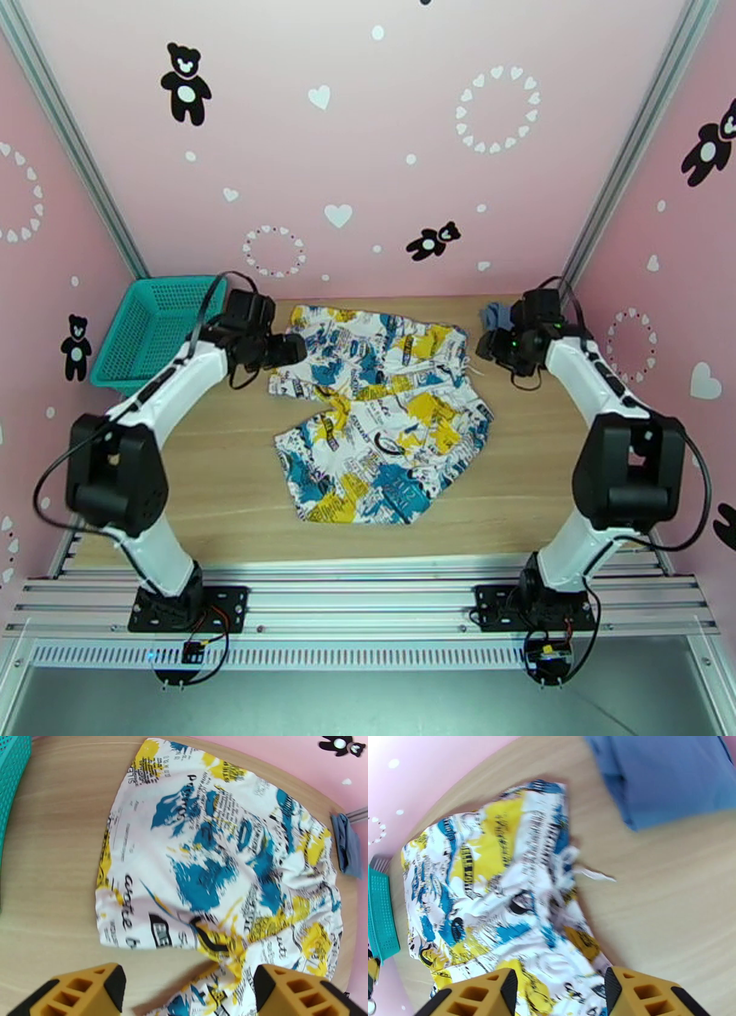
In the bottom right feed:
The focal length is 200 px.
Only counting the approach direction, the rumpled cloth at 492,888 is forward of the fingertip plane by 16.4 centimeters.
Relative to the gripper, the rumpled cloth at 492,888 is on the left.
